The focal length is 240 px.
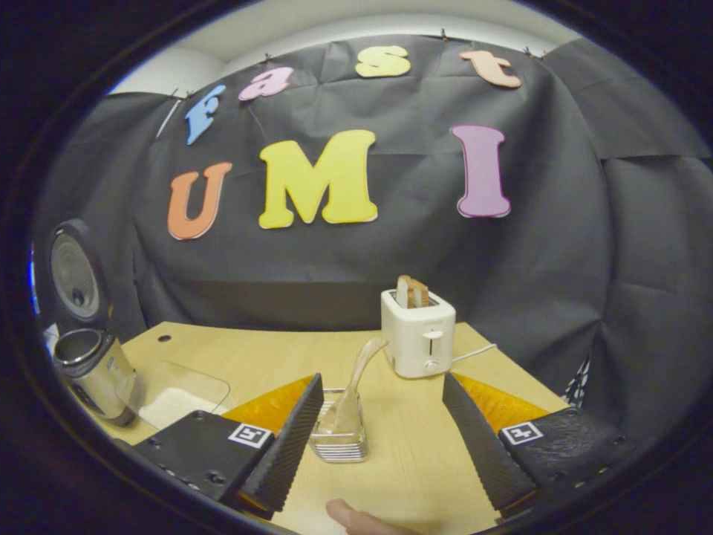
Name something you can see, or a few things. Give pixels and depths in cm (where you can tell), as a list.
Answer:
- chopstick holder (339,435)
- white toaster (418,342): 42.0 cm
- wooden spoon (357,380)

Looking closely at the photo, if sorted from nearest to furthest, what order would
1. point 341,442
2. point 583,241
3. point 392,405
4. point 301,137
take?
point 341,442 < point 392,405 < point 583,241 < point 301,137

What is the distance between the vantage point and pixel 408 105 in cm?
58.5

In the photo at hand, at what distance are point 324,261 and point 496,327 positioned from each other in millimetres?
560

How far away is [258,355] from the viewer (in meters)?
0.562

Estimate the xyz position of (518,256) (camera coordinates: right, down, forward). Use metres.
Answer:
(0.456, -0.046, 0.585)

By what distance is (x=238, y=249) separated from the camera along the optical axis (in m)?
0.724

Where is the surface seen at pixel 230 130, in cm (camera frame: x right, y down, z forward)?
(-49.3, -60.7, 70.3)

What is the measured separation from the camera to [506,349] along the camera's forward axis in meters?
0.614

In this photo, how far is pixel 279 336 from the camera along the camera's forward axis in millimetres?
686

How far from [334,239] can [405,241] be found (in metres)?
0.194

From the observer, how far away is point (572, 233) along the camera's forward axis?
1.643 ft

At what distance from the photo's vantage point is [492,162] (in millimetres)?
545

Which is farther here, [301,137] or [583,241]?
[301,137]

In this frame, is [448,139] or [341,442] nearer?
[341,442]

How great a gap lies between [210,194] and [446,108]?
83.6cm

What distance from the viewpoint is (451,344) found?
425 millimetres

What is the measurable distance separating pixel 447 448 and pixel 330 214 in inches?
25.87
